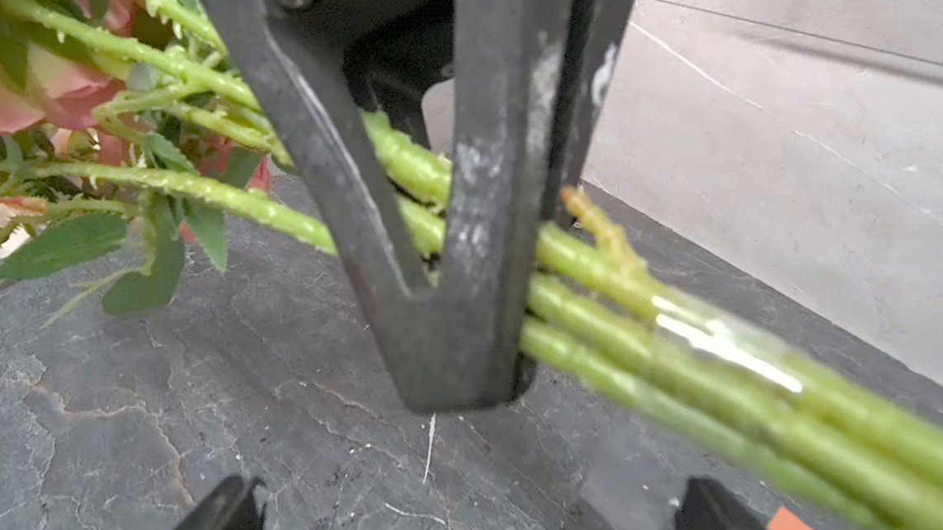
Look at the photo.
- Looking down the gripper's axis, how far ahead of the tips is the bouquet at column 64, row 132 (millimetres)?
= 104
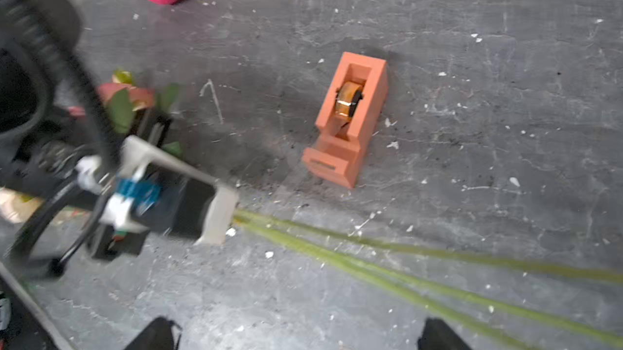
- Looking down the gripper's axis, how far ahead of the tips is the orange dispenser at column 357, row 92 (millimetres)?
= 234
